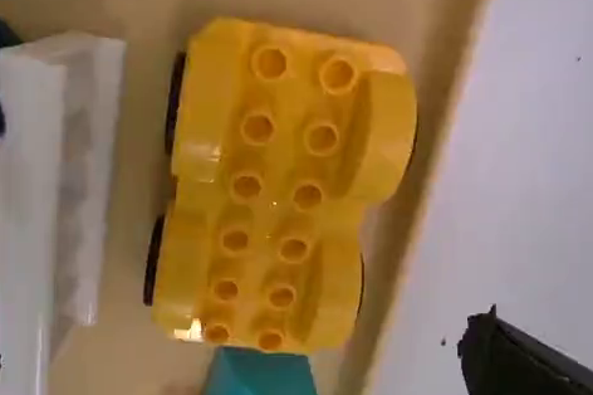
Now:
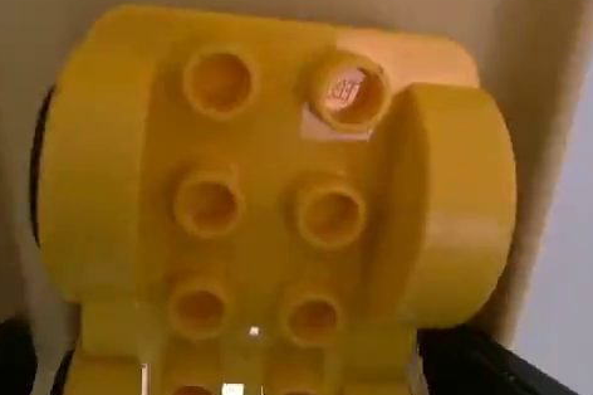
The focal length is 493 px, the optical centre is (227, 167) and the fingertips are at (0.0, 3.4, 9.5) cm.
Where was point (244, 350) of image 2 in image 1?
[267, 216]
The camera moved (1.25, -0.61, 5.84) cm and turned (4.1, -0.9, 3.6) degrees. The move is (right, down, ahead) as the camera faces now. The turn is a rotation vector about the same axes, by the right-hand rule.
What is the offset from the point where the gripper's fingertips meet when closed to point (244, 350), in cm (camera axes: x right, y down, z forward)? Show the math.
Match in image 1: (267, 216)
Lens distortion: small
Without the rotation = (267, 216) rotated by (-4.1, 0.9, -3.6) degrees = (279, 249)
Shift in y = 249 - 350 = -101 px
Pixels from centre = 249 - 167 = 82 px
Depth = (focal length * move down - pixels from centre * move ahead) / shift = (493 * (-0.61) - 82 * 5.84) / (-101) = (-300.73 - 478.88) / (-101) = -779.61 / (-101) = 7.7 cm
Right of the camera = (x - centre x) * depth / focal length = (244 - 227) * 7.7 / 493 = 0.3 cm
Down from the camera = (y - centre y) * depth / focal length = (350 - 167) * 7.7 / 493 = 2.9 cm
Offset = (right, down, depth) - fingertips = (0.3, 2.9, 7.7) - (0.0, 3.4, 9.5) = (0.3, -0.5, -1.8) cm
If I closed now, would that point be between the fingertips? maybe
